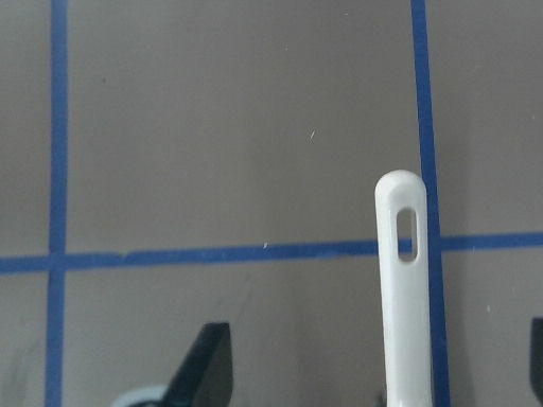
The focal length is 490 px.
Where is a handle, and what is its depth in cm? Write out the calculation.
Pixel: (399, 190)
Endpoints: (380, 289), (427, 288)
Size in the image = sqrt((427 - 380)**2 + (289 - 288)**2) = 47 px
Real size ~ 3.0 cm
Depth = focal length * real size / size in the image = 490 * 3.0 / 47 = 31.3 cm
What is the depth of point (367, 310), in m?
0.313
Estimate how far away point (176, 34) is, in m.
0.321
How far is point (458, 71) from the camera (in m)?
0.333
